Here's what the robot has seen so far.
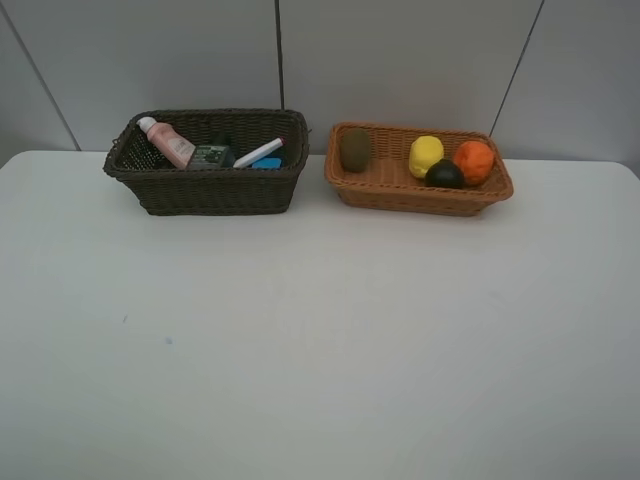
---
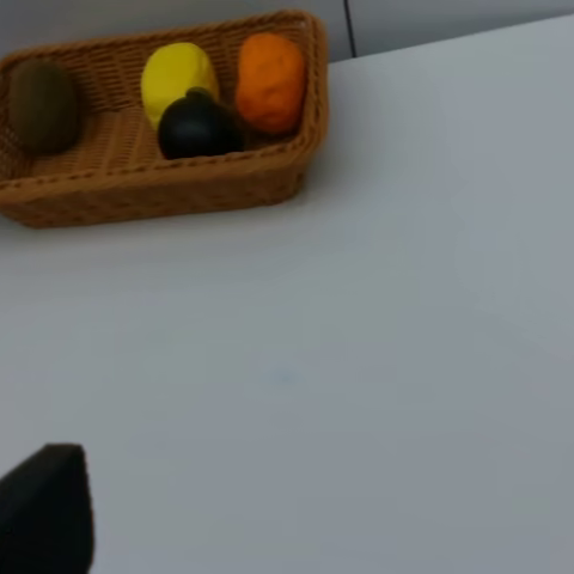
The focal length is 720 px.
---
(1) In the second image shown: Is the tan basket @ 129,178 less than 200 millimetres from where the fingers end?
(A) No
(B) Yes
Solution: A
